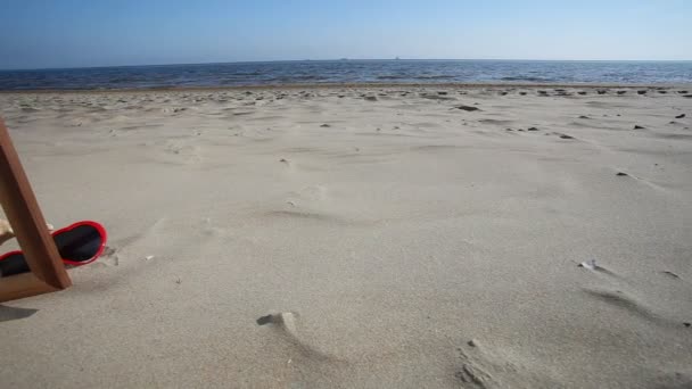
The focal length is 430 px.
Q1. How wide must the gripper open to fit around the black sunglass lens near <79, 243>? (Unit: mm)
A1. 48 mm

